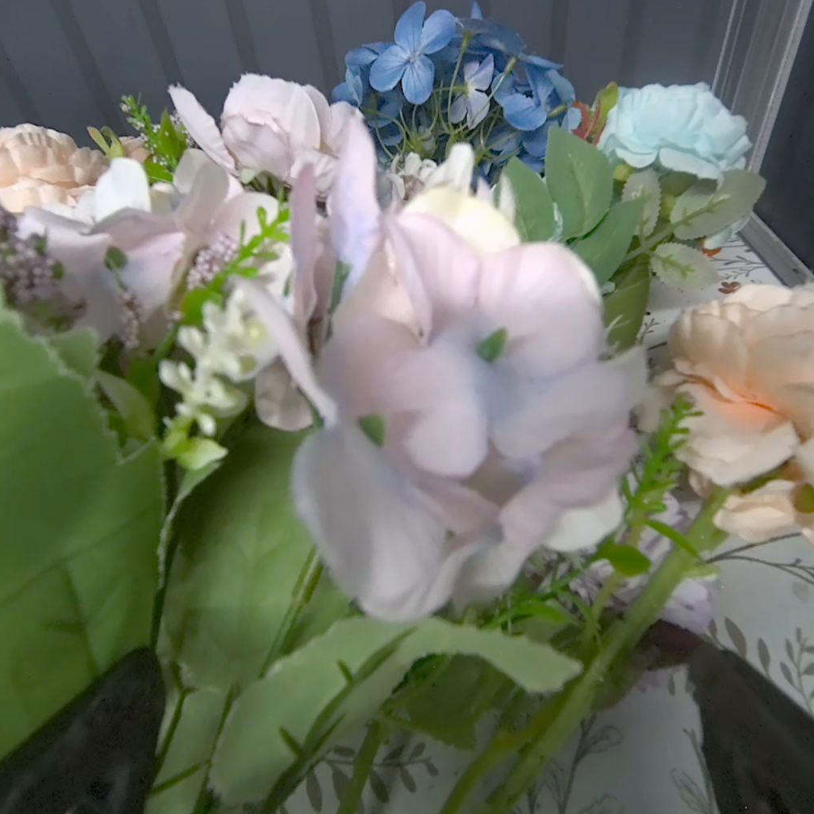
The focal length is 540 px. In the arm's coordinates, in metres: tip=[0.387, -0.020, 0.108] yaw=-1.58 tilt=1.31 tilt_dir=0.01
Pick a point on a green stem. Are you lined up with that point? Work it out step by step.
Green stem: at (351, 803)
Spot straight below the gripper: (446, 812)
Offset right in the picture ≈ -0.027 m
Offset up in the picture ≈ 0.003 m
Picture right, in the arm's axes = (cos(yaw), sin(yaw)) = (cos(-1.58), sin(-1.58)) = (-0.009, -1.000)
Picture up, in the arm's axes = (-sin(yaw), cos(yaw)) = (1.000, -0.009)
Move = offset right * picture right + offset up * picture up = -0.027 * (-0.009, -1.000) + 0.003 * (1.000, -0.009) = (0.003, 0.027) m
New position = tip + move = (0.387, -0.020) + (0.003, 0.027) = (0.390, 0.007) m
Length of the move = sqrt(0.003^2 + 0.027^2) = 0.027 m
Lined up (within 0.02 m)? 0.027 >= 0.02, so no
